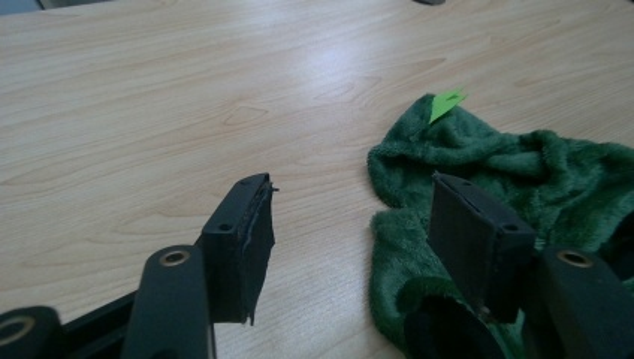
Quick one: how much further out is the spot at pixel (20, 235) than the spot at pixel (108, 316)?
10.2 cm

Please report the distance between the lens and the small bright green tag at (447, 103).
20.3 cm

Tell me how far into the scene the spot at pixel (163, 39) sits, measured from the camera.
26.8 cm

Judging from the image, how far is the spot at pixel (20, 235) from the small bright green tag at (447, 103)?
24.7 cm

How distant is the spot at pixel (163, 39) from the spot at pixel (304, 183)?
18.3 cm

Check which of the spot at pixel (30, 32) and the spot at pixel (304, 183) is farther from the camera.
the spot at pixel (30, 32)

